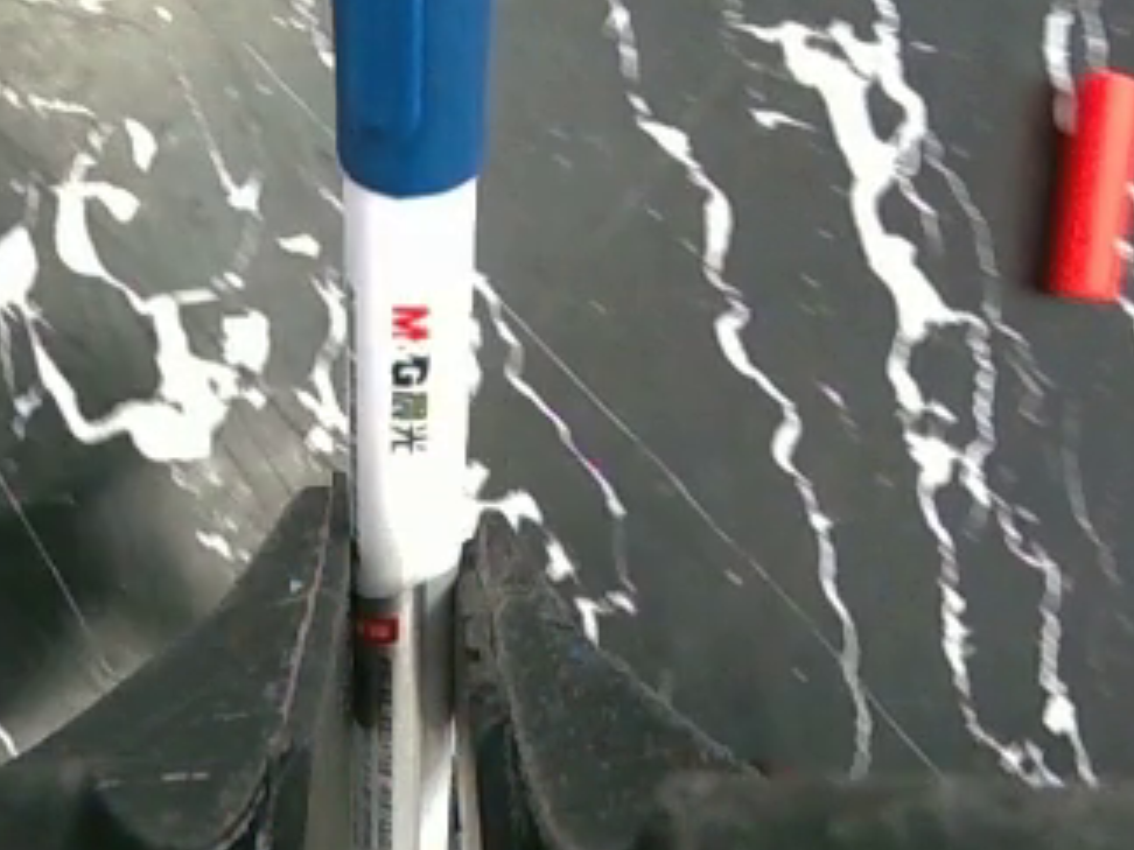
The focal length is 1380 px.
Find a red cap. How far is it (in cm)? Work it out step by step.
Position in the image: (1114, 103)
Opposite edges: (1079, 299), (1118, 75)
Span in pixels = sqrt((1118 - 1079)^2 + (299 - 75)^2) = 227 px
Real span: about 4.2 cm
Depth = focal length * real span / span in pixels = 1380 * 4.2 / 227 = 25.5 cm
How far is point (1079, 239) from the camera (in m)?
0.26
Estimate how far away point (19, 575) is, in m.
0.18
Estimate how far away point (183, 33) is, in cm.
18.3
